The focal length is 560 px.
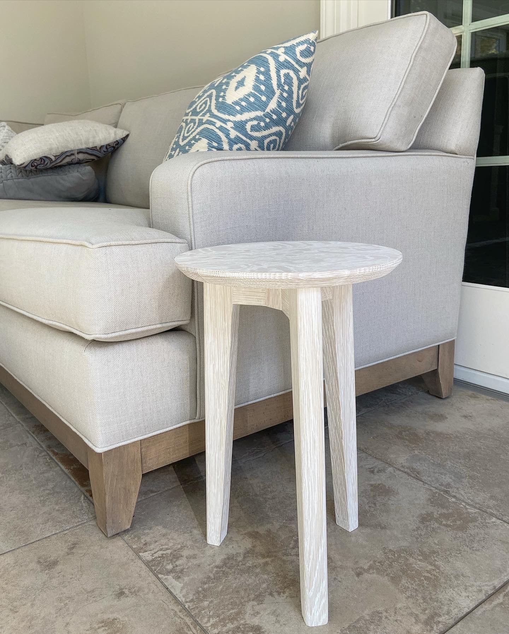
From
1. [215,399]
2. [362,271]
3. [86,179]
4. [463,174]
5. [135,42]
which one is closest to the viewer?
[362,271]

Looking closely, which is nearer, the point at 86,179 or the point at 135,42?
the point at 86,179

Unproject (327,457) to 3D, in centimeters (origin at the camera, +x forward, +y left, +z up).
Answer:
(125, -16, -31)

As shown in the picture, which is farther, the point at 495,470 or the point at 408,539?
the point at 495,470

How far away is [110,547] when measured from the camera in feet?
2.97

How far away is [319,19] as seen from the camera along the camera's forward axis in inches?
73.7

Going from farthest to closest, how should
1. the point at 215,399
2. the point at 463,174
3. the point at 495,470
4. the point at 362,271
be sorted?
the point at 463,174 → the point at 495,470 → the point at 215,399 → the point at 362,271

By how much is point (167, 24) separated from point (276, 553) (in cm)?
243

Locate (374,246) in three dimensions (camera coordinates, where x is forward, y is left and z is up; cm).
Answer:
(87, -19, 11)

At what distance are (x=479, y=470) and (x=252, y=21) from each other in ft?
5.93

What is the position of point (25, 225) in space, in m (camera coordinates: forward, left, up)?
(1.08, 0.44, 0.18)

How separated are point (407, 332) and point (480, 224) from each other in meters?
0.43

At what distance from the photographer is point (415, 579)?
0.81 meters

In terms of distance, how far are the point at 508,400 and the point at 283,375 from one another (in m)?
0.70

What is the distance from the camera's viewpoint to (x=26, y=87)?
3.01 meters

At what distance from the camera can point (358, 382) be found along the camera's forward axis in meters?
1.25

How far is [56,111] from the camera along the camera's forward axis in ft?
10.3

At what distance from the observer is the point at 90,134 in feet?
6.15

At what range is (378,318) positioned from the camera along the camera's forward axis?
1223 millimetres

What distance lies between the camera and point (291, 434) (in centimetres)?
128

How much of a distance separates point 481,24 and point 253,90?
696 millimetres

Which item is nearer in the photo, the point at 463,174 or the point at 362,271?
the point at 362,271

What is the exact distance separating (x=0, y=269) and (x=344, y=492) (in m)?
0.78
